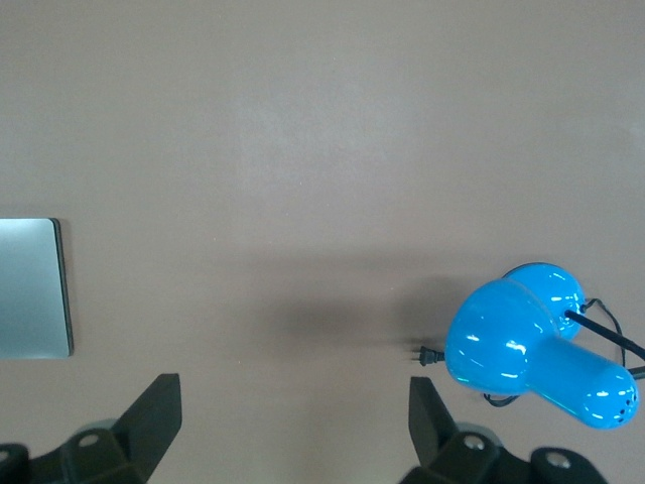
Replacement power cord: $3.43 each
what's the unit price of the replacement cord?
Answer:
The replacement cord is $3.43 each.
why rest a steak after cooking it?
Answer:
Resting lets the juices settle so less runs out when you cut it.
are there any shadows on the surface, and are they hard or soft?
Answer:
Yes, there are soft, blurry shadows on the surface.
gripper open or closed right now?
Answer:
open
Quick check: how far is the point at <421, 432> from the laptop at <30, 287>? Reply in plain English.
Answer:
Somewhere around 0.637m.
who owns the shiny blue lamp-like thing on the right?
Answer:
can't tell from the photo
